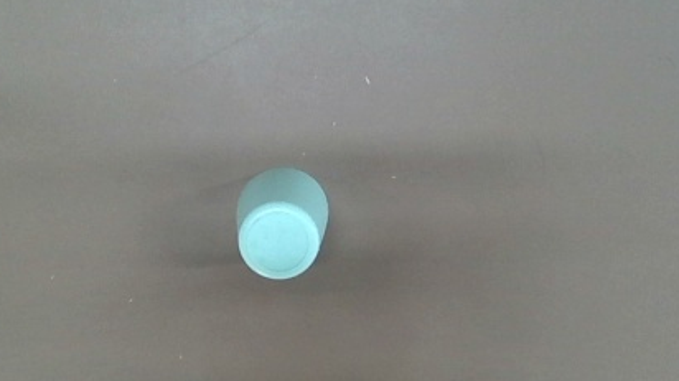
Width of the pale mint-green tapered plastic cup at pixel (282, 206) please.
6 centimetres or so.
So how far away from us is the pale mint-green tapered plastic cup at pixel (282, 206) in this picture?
Approximately 44 centimetres.
